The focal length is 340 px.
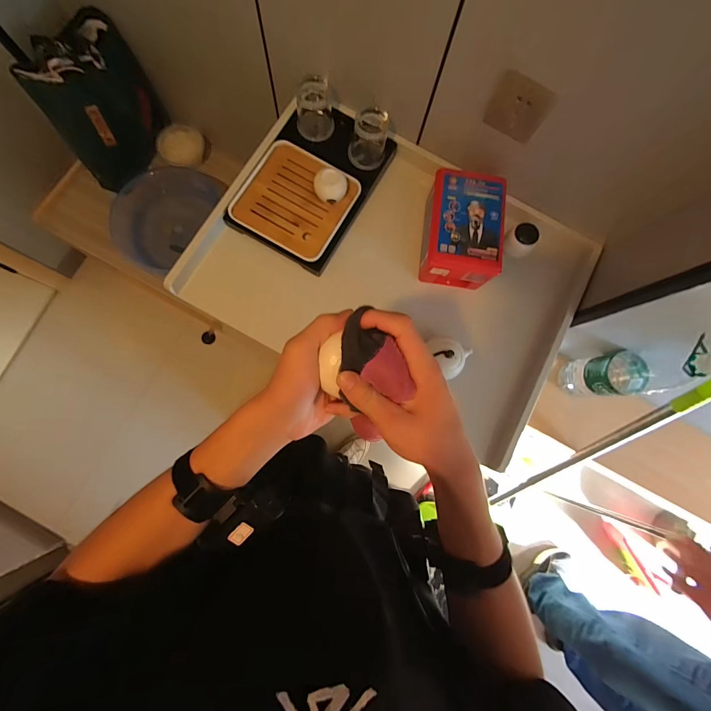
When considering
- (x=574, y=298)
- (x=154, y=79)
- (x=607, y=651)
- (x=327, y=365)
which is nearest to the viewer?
(x=327, y=365)

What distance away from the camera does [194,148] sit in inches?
41.29

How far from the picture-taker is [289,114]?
27.26 inches

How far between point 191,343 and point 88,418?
84.5cm

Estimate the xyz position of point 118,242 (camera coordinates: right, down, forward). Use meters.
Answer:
(-0.670, -0.319, 0.976)

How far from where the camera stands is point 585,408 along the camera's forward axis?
825mm

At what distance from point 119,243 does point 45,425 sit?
1.20m

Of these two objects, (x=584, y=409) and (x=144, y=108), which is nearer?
(x=584, y=409)

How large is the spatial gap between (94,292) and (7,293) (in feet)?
0.88

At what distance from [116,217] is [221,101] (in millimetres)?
533

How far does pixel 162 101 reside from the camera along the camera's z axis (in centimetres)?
106.4

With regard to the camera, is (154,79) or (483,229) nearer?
(483,229)

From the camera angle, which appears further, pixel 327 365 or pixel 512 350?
pixel 512 350

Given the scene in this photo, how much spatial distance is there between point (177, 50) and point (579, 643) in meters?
2.17

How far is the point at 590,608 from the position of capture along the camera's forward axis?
107.2 cm

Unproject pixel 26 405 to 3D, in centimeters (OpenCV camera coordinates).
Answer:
(-144.2, 21.8, 151.0)

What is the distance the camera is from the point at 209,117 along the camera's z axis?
3.779 feet

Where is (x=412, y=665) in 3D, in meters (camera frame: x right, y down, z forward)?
(0.053, 0.291, 0.324)

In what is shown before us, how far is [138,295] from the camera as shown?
136.7 cm

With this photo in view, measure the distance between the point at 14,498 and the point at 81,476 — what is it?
262mm

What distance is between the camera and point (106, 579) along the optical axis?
0.920 feet

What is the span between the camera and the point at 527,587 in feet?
4.25

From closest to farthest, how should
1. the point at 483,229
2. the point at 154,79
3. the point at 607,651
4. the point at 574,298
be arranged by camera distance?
the point at 483,229, the point at 574,298, the point at 607,651, the point at 154,79
